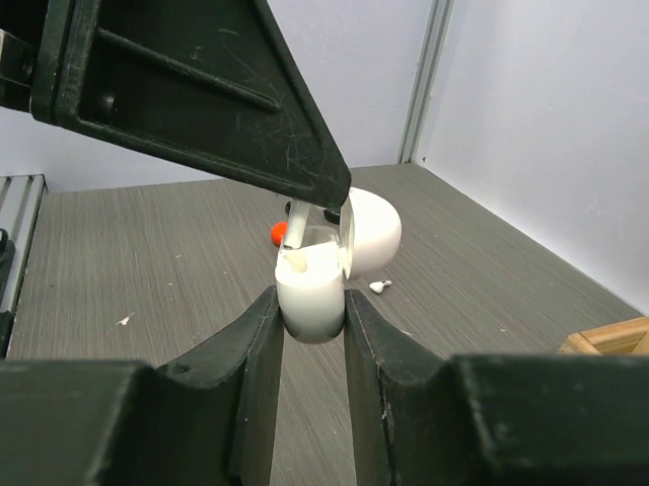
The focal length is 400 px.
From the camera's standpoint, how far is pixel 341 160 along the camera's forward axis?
0.421 ft

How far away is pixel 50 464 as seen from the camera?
0.029 metres

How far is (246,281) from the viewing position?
481mm

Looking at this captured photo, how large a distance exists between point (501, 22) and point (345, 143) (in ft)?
1.139

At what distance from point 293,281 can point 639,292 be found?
614 mm

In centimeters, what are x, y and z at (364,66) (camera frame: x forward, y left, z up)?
(76.6, -8.8, 35.0)

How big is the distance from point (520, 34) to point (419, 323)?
0.516 meters

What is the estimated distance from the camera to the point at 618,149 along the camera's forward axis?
0.536m

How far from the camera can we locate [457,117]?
2.565ft

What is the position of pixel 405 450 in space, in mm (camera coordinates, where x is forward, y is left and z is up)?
(55, -12, -28)

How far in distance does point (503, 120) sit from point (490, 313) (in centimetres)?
38.5

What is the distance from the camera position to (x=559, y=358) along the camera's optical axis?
0.034 meters

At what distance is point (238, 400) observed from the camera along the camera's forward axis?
0.066 metres

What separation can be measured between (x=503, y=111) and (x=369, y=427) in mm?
740

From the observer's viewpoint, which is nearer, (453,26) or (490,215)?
(490,215)

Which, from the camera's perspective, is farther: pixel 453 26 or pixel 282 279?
pixel 453 26

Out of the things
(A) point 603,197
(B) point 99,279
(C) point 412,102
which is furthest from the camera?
(C) point 412,102

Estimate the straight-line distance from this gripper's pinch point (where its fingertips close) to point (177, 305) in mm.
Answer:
327

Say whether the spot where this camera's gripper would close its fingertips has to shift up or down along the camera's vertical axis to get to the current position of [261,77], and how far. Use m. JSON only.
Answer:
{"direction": "up", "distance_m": 0.066}

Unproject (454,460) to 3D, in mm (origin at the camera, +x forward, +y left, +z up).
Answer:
(38, -13, -20)

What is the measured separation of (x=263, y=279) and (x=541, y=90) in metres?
0.525

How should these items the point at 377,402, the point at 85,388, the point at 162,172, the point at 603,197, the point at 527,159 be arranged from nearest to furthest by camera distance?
the point at 85,388 → the point at 377,402 → the point at 603,197 → the point at 527,159 → the point at 162,172

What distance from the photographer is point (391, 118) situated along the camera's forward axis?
0.858 meters

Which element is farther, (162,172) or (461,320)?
(162,172)

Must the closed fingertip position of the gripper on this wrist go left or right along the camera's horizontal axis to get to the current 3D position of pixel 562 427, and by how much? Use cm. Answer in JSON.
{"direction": "right", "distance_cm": 2.1}

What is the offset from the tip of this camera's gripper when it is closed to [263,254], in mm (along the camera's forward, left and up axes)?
(382, 72, 8)

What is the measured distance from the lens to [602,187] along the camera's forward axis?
56.0cm
